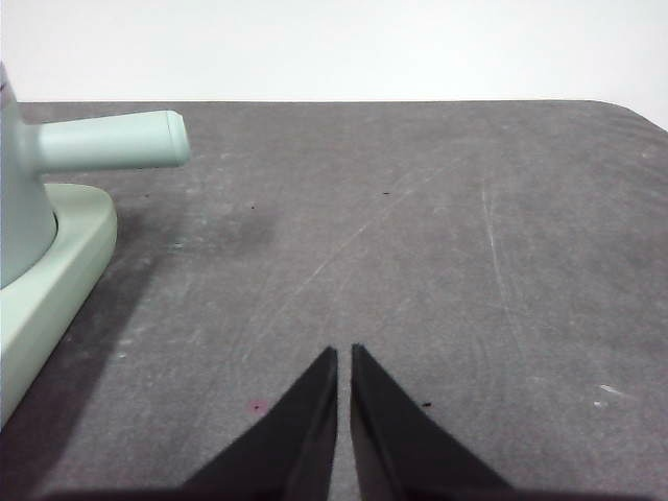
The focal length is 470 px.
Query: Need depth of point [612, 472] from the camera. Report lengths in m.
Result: That's 0.219 m.
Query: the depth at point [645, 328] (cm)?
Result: Its depth is about 30.0 cm.
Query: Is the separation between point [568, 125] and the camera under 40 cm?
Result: no
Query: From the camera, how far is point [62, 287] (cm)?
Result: The camera is 25.2 cm from point [62, 287].
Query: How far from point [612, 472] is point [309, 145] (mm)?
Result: Just about 432 mm.
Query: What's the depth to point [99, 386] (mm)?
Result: It's roughly 256 mm from the lens.
